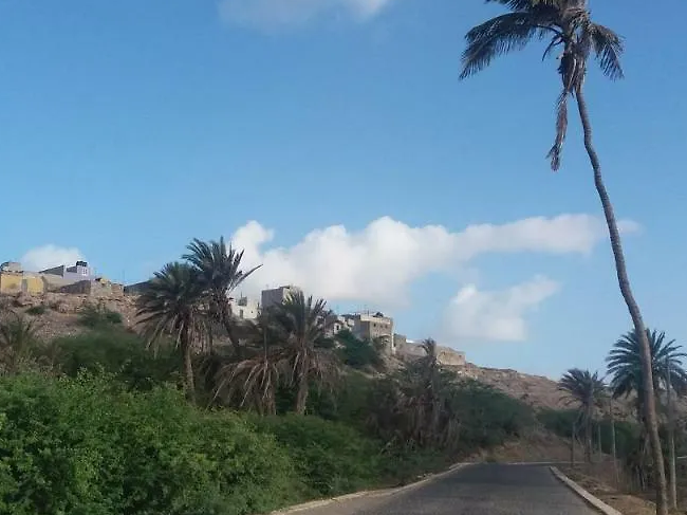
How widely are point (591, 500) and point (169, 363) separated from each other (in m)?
23.0

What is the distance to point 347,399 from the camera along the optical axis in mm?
58985

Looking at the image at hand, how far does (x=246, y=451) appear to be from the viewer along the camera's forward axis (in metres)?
24.5

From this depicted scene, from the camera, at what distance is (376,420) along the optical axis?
205 ft

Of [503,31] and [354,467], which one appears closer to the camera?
[503,31]

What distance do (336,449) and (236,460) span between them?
602 inches

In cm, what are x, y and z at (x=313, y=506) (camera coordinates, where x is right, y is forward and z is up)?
(-95, 2872, -759)

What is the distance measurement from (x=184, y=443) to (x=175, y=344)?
24.7 meters

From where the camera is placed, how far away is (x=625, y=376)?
76963 mm

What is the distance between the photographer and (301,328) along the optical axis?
46471 mm

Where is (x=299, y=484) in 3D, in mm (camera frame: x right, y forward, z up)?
(-1538, 32349, -7836)

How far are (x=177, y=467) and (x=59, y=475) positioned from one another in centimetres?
423

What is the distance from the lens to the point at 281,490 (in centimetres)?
2683

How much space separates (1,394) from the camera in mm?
14876

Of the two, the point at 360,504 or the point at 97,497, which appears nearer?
the point at 97,497

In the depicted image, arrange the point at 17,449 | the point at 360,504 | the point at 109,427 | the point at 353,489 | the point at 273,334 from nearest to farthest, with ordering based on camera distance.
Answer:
the point at 17,449 < the point at 109,427 < the point at 360,504 < the point at 353,489 < the point at 273,334

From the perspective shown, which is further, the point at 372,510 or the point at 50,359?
the point at 50,359

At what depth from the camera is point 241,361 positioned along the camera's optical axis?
44.8m

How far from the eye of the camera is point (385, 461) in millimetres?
52250

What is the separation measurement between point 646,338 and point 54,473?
17.5m

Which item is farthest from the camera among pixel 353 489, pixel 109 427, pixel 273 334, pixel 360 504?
pixel 273 334

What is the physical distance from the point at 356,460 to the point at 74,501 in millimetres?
26268

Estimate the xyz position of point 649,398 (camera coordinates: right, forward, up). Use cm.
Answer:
(787, 2548, -367)
